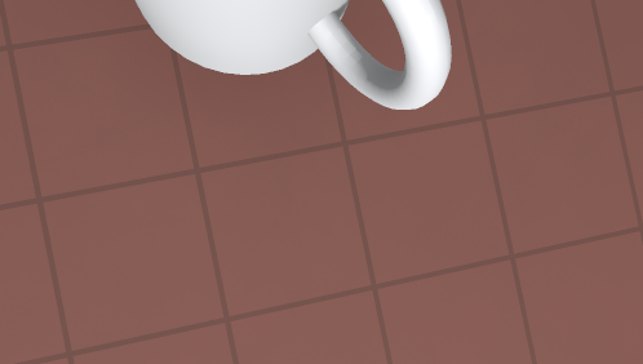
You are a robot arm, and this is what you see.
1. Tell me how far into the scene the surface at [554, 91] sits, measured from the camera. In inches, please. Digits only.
9.2
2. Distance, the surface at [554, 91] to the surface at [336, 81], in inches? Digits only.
2.9
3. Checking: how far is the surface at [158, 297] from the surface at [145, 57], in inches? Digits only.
2.9
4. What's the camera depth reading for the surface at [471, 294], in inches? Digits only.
8.8
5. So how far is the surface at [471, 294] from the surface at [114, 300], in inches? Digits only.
4.4
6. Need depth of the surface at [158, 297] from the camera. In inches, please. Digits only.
8.5
